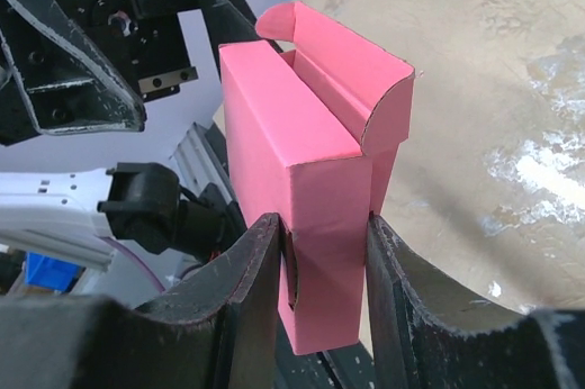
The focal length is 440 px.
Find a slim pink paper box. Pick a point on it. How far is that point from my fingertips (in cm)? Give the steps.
Where the fingertips would meet: pixel (324, 220), depth ≈ 14.9 cm
Slim pink paper box: pixel (317, 112), depth ≈ 14.3 cm
Ahead = object depth - fingertip depth = 14.3 - 14.9 = -0.6 cm
Right of the fingertips ≈ -0.2 cm
Down from the fingertips ≈ -3.6 cm
Total distance = sqrt(ahead^2 + right^2 + down^2) = sqrt((-0.6)^2 + (-0.2)^2 + (-3.6)^2) = 3.7 cm
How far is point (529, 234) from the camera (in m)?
0.306
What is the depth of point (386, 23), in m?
0.526
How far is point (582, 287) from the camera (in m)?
0.269
